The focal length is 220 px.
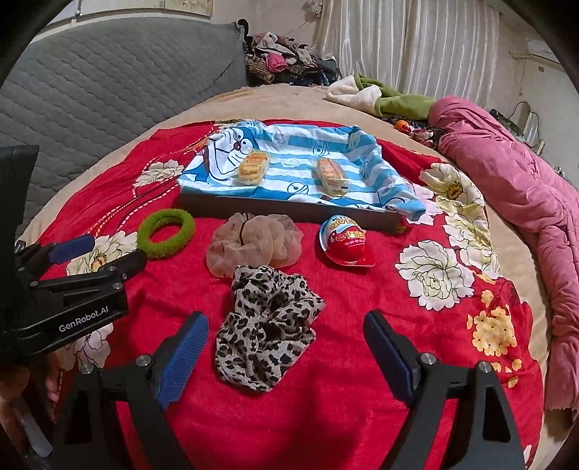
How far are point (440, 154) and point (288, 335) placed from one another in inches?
30.64

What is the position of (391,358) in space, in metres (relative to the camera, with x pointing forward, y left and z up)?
(0.078, -0.043, -0.044)

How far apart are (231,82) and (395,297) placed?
5.192 ft

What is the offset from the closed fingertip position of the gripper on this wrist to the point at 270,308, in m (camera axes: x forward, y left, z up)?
(0.027, 0.014, -0.003)

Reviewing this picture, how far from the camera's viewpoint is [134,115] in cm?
56.1

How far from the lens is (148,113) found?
0.624 m

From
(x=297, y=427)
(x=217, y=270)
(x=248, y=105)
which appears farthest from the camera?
(x=248, y=105)

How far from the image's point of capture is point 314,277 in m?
0.219

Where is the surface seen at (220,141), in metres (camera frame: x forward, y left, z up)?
(0.342, 0.118, 0.194)

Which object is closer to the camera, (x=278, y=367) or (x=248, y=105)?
(x=278, y=367)

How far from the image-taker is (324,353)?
164mm

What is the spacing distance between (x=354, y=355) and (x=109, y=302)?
180mm

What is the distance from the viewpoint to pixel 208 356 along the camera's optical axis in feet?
0.514

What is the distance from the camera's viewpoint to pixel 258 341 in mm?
138

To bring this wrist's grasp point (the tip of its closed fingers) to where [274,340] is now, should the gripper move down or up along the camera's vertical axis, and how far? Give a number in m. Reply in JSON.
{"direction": "down", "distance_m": 0.022}

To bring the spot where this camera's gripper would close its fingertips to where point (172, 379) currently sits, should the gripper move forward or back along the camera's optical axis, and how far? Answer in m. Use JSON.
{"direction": "back", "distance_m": 0.063}

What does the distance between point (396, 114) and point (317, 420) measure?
3.384 ft

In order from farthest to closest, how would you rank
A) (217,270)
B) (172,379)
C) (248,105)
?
(248,105)
(217,270)
(172,379)

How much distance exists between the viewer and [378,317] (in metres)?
0.101

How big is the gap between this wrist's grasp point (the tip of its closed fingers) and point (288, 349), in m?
0.026

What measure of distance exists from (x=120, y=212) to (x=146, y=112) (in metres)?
0.662

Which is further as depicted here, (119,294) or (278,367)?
(278,367)

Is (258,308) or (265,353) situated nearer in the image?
(265,353)

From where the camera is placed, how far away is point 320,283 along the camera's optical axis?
0.699ft

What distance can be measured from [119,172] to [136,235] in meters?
0.206

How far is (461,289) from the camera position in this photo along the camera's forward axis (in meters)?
0.199

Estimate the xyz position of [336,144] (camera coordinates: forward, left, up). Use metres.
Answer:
(0.410, -0.101, 0.222)
